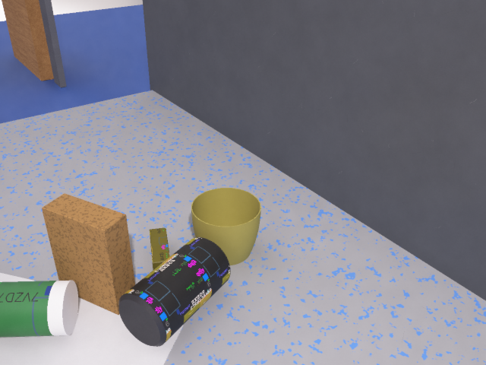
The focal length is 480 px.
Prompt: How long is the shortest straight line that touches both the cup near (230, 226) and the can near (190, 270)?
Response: about 1.6 cm

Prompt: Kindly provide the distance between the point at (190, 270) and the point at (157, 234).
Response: about 12.8 cm

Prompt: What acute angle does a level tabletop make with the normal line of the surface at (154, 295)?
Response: about 72°

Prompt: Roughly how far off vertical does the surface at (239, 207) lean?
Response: about 6°

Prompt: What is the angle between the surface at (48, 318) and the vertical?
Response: about 23°

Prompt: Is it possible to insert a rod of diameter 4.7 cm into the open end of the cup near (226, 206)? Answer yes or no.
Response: yes

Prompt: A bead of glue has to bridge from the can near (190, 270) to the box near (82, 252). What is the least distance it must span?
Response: about 1.8 cm

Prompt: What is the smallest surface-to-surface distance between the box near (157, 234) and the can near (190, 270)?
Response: about 1.1 cm

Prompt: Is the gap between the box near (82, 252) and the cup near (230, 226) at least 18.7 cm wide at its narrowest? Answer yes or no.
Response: no

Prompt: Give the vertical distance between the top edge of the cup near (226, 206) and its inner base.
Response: about 6.2 cm

